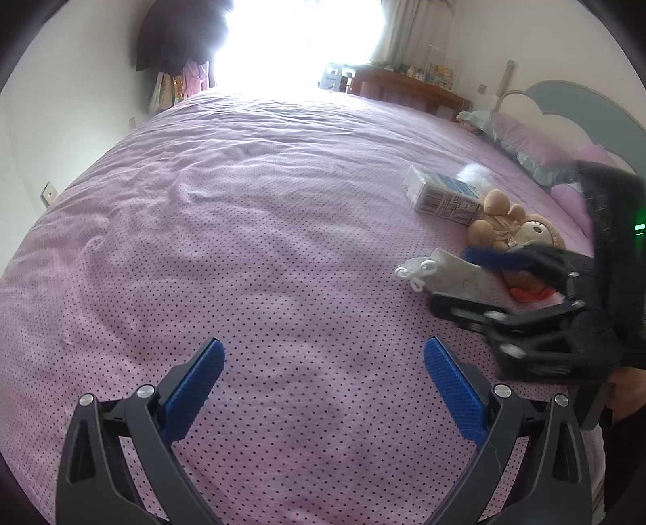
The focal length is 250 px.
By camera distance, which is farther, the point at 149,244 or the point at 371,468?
the point at 149,244

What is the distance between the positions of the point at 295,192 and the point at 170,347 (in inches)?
7.58

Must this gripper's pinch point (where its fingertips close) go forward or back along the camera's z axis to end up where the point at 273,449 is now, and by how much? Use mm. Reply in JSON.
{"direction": "back", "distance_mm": 32}

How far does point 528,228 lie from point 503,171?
72.6cm

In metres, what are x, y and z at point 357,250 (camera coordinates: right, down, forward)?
(0.028, -0.017, 0.205)

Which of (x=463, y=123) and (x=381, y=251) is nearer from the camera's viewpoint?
(x=381, y=251)

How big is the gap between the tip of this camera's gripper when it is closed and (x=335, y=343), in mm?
20

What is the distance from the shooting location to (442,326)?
166mm

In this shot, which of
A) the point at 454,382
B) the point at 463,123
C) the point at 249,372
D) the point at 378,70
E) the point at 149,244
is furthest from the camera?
the point at 378,70

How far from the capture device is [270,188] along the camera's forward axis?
24.9 cm

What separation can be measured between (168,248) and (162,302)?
0.052 metres

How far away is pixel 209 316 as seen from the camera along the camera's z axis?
141 millimetres

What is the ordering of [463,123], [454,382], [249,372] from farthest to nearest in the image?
1. [463,123]
2. [249,372]
3. [454,382]

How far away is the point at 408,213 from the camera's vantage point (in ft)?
0.860

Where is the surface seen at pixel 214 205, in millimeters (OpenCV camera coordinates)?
(-105, -62, 214)

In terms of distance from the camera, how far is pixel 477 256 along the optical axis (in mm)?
180

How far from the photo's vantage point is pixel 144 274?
0.148 m

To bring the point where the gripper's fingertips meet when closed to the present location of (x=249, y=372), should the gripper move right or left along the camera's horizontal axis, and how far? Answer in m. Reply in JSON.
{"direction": "left", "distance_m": 0.041}

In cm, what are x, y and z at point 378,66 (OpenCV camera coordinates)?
(47.1, -177.1, 155.3)

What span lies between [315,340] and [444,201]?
0.220m

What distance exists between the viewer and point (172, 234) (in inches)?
7.06

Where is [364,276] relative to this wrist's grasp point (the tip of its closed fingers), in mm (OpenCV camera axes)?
(31, -30, 57)

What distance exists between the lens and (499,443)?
0.041 meters

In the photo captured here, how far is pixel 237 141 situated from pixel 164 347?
13.37 inches

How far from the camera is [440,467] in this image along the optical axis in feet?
0.322

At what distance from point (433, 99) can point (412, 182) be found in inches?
81.21

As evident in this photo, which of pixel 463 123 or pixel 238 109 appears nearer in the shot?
pixel 238 109
